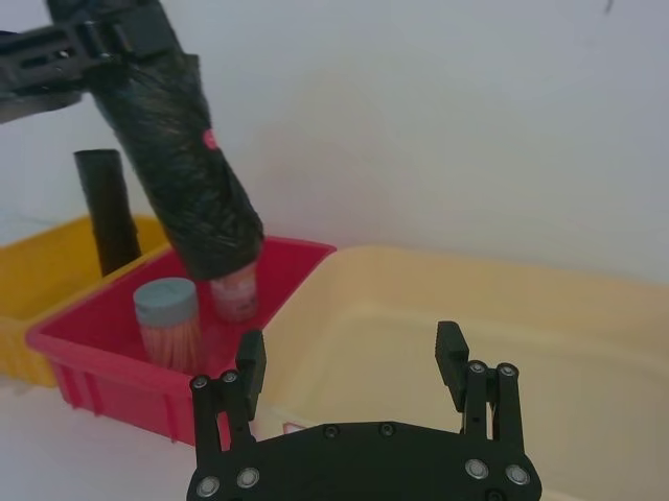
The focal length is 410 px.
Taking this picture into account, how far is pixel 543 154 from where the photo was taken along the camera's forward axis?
1.309 feet

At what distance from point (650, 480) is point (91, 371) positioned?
38.7cm

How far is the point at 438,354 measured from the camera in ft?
0.563

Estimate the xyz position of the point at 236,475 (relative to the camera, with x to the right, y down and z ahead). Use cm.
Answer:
(-2.5, 5.6, 10.2)

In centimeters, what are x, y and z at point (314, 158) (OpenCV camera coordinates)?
(-2.7, -11.0, 49.0)

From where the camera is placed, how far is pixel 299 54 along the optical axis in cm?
44.6

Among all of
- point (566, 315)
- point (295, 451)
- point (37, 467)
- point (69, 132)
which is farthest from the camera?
point (69, 132)

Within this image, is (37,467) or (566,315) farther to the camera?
(566,315)

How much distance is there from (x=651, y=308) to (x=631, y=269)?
0.060 metres

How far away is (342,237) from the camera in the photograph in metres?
0.514

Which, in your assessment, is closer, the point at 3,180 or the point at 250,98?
the point at 250,98

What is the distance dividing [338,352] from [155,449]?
0.556ft

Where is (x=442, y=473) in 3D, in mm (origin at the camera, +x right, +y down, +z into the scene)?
(26, 54, 98)

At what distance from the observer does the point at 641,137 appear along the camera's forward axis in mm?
362

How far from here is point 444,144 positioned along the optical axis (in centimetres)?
43.0

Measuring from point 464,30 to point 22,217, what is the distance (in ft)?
2.554

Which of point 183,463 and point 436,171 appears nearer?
point 183,463

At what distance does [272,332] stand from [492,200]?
274 mm

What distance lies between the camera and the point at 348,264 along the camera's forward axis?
1.415 ft

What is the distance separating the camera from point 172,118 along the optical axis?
201mm

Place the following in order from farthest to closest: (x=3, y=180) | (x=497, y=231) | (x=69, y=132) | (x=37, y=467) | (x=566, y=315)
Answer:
(x=3, y=180)
(x=69, y=132)
(x=497, y=231)
(x=566, y=315)
(x=37, y=467)

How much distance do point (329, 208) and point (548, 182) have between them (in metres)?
0.242

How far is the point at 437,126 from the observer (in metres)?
0.425
